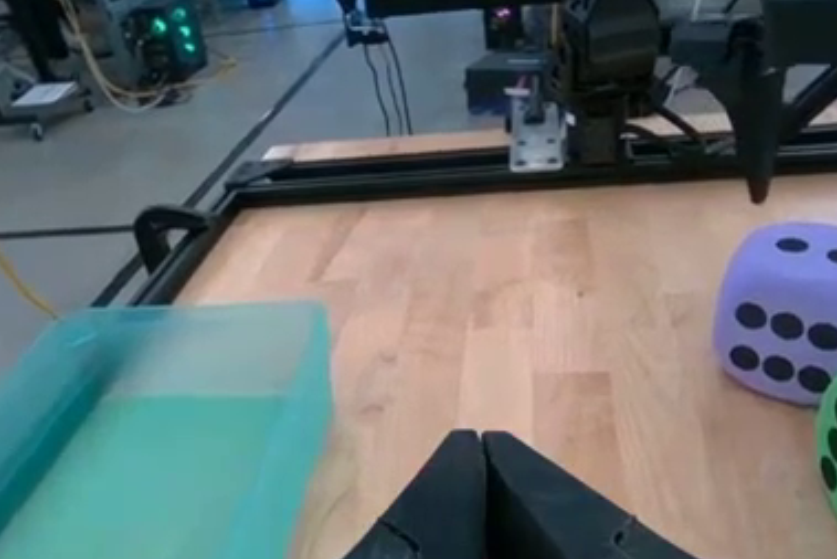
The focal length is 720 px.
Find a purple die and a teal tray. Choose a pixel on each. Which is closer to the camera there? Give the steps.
Purple die: pixel (811, 286), depth ~ 36.1 cm
Teal tray: pixel (104, 498), depth ~ 41.1 cm
Compare the depths: 36.1 < 41.1
Closer to the camera: purple die
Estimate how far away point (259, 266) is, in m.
0.624
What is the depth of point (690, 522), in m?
0.348
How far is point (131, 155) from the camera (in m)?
3.462
